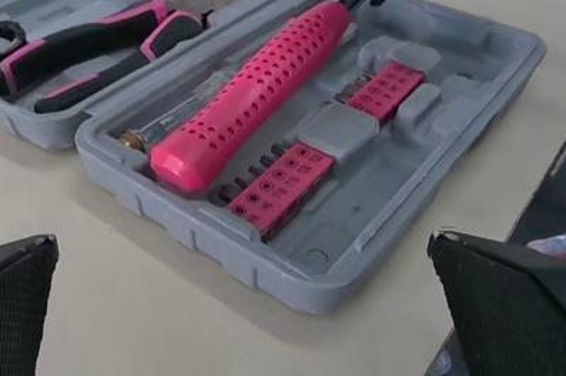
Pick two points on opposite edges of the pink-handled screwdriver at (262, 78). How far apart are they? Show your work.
Actual size ≈ 2.1 cm
Opposite edges: (247, 63), (284, 100)
Size in the image = √((284 - 247)² + (100 - 63)²) = 52 px
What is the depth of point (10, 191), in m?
0.21
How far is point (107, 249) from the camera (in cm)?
19.2
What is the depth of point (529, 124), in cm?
23.9
